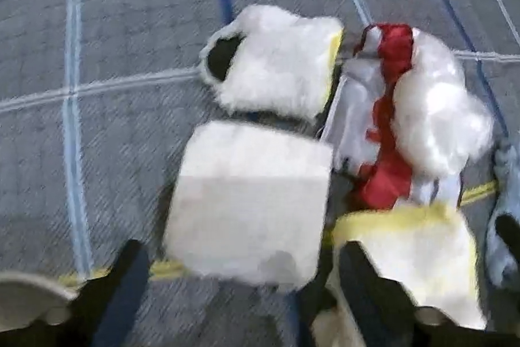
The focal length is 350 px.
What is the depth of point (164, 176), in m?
0.182
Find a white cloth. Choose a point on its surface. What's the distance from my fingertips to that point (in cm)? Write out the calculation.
Where the fingertips would meet: at (241, 240), depth ≈ 13.1 cm
White cloth: at (246, 213), depth ≈ 15.5 cm
Ahead = object depth − fingertip depth = 15.5 − 13.1 = 2.4 cm
Right of the fingertips ≈ 0.2 cm
Down from the fingertips ≈ -0.6 cm
Straight-line distance = √(ahead² + right² + down²) = √(2.4² + 0.2² + (-0.6)²) = 2.5 cm
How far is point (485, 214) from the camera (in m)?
0.200
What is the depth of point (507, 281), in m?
0.182
